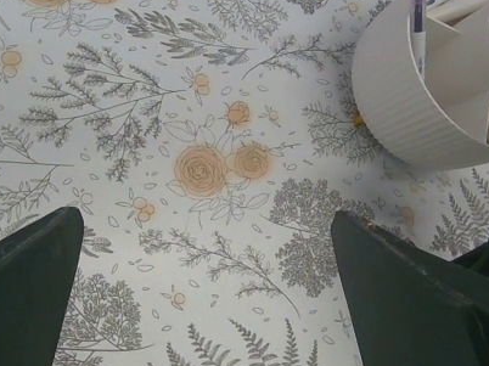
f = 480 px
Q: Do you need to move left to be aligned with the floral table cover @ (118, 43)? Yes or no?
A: yes
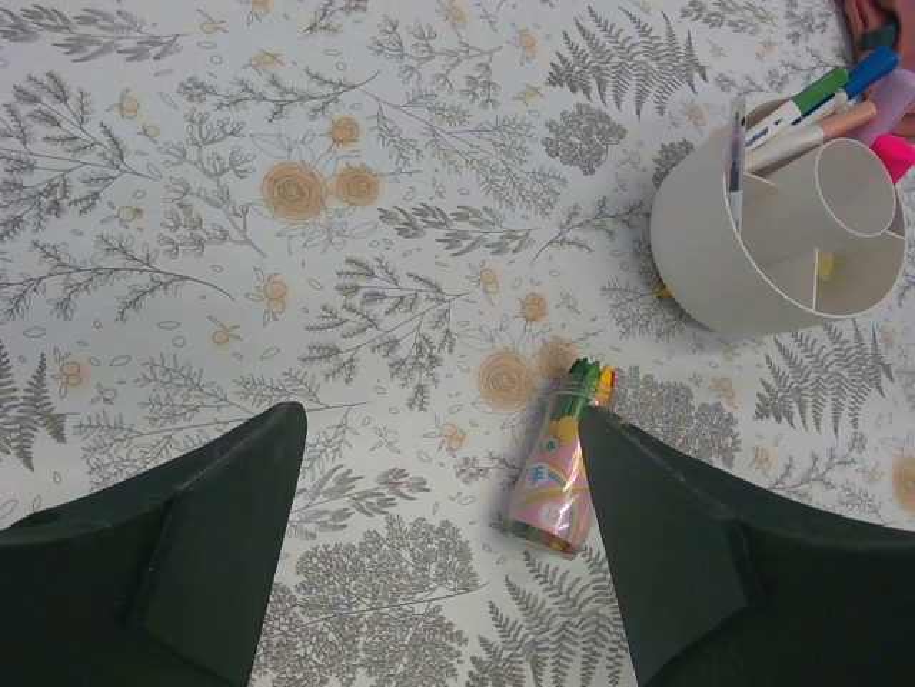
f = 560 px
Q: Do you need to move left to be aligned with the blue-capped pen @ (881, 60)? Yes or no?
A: no
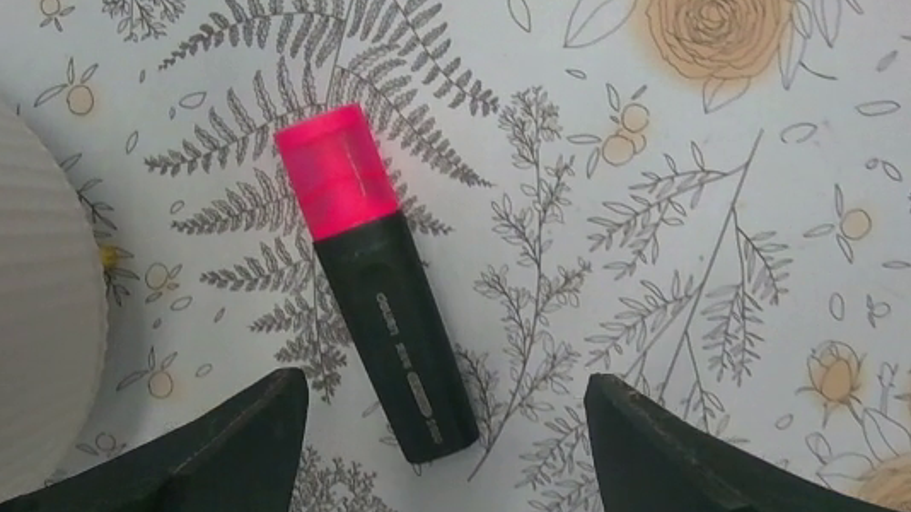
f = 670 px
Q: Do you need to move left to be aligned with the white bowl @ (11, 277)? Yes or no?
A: yes
